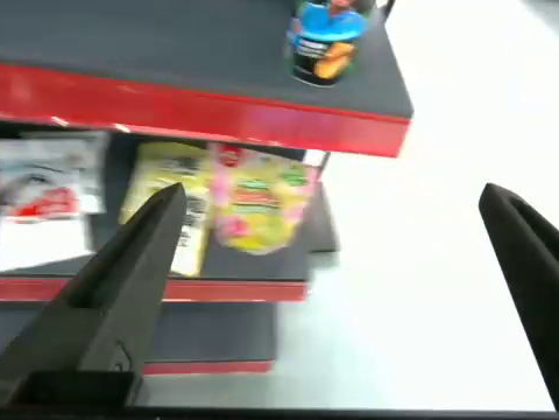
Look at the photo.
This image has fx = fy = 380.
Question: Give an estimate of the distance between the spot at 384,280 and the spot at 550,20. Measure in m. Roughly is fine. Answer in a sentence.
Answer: The 3D distance between the spot at 384,280 and the spot at 550,20 comes to 2.5 meters.

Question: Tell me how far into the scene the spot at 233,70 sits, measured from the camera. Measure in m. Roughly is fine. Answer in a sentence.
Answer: In this image, the depth of the spot at 233,70 is roughly 0.3 meters.

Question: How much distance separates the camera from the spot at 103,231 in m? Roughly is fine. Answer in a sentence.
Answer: The spot at 103,231 lies at roughly 0.7 meters from the camera.

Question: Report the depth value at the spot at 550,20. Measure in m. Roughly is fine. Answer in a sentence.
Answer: The camera sees the spot at 550,20 at a depth of 2.5 meters.

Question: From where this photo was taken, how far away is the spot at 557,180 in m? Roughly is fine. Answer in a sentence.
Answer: Seen from the camera, the spot at 557,180 lies at a depth of 1.8 meters.

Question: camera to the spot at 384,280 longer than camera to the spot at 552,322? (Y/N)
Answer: Y.

